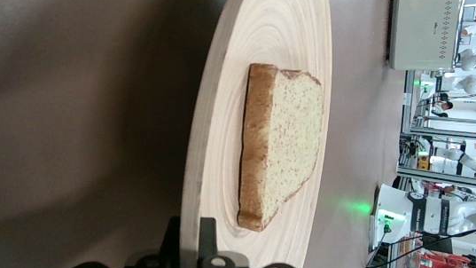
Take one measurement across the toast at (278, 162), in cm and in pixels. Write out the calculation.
Real size ~ 11.0 cm
Endpoints: (273, 219), (288, 69)
Size in pixels = sqrt((288 - 273)**2 + (219 - 69)**2) = 151 px
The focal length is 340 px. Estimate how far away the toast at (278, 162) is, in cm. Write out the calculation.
Depth = focal length * real size / size in pixels = 340 * 11.0 / 151 = 24.8 cm
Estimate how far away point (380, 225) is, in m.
1.142
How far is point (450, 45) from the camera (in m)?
0.940
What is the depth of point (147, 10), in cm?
19.9
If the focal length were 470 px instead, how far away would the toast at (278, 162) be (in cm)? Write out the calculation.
Depth = focal length * real size / size in pixels = 470 * 11.0 / 151 = 34.2 cm
